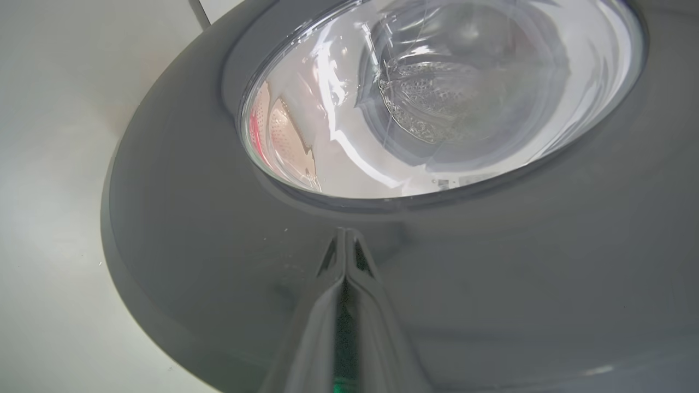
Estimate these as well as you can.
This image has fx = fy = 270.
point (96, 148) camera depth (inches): 14.2
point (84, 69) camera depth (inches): 13.5
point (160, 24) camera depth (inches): 16.7
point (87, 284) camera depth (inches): 13.8
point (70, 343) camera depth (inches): 13.0
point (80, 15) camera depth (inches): 13.1
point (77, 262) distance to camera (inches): 13.4
